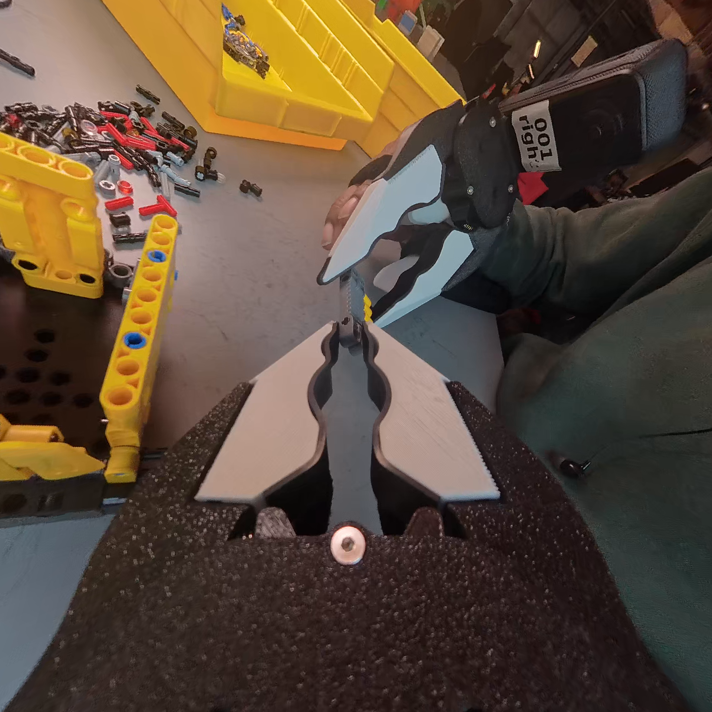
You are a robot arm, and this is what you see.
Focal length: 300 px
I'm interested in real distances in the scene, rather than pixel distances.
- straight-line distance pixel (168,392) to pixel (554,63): 247.2 in
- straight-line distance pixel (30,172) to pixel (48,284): 1.9 in
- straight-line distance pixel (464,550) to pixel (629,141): 7.8 in
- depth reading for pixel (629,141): 5.6 in
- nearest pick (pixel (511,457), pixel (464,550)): Pixel (464,550)
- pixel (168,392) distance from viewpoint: 5.7 in
